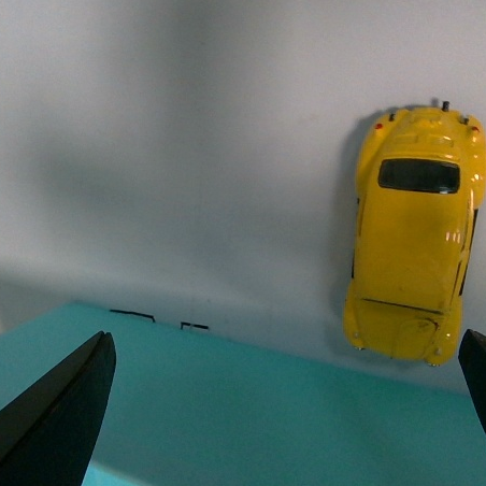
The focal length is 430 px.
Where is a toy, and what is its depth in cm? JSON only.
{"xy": [425, 160], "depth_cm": 14.3}
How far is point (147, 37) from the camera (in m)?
0.21
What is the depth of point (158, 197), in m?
0.24
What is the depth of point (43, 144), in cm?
25.6
